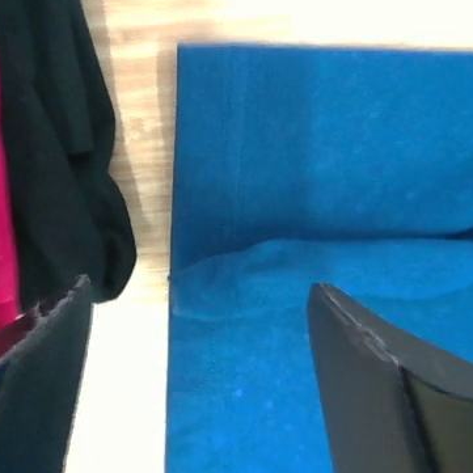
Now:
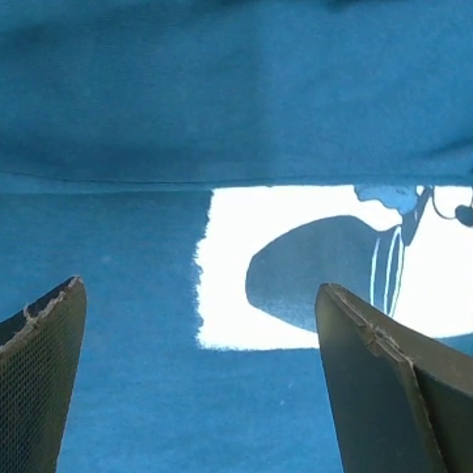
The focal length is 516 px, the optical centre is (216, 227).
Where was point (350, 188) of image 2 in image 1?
out of view
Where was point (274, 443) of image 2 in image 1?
out of view
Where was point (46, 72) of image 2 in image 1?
out of view
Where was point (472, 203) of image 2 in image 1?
out of view
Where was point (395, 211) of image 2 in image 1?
out of view
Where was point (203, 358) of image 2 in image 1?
out of view
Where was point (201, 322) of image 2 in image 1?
out of view
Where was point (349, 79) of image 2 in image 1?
out of view
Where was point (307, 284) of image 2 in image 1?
out of view
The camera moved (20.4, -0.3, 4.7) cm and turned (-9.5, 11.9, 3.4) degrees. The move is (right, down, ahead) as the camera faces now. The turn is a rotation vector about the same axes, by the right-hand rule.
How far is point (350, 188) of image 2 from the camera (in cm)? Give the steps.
In image 1: out of view, so can't triangulate
Depth ≈ 22.0 cm
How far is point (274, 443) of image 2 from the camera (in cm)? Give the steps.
In image 1: out of view, so can't triangulate
Depth ≈ 26.0 cm
